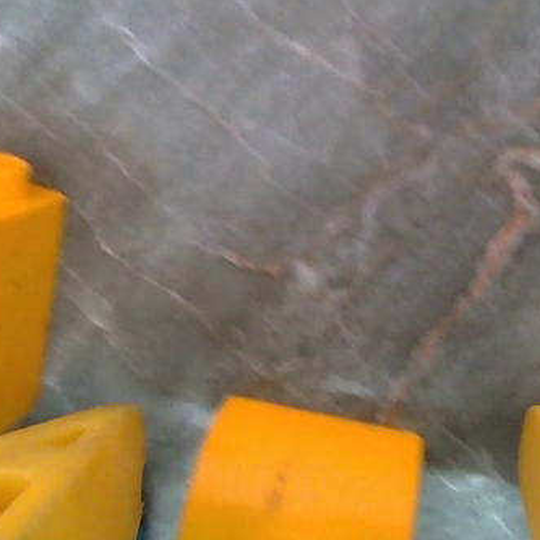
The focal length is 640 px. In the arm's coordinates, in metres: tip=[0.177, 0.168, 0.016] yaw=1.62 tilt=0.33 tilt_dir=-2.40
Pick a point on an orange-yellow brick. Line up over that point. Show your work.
Orange-yellow brick: at (299, 498)
Going straight down, the gripper lands at: (335, 437)
Offset right in the image ≈ -0.003 m
Offset up in the image ≈ -0.004 m
Image right, in the arm's axes = (cos(yaw), sin(yaw)) = (cos(1.62), sin(1.62)) = (-0.049, 0.999)
Image up, in the arm's axes = (-sin(yaw), cos(yaw)) = (-0.999, -0.049)
Move = offset right × image right + offset up × image up = -0.003 × (-0.049, 0.999) + (-0.004) × (-0.999, -0.049) = (0.004, -0.003) m
Target = tip + move = (0.177, 0.168) + (0.004, -0.003) = (0.181, 0.165) m
Length of the move = √(0.004² + (-0.003)²) = 0.005 m
Lined up before the move (within 0.02 m)? 0.005 < 0.02, so yes
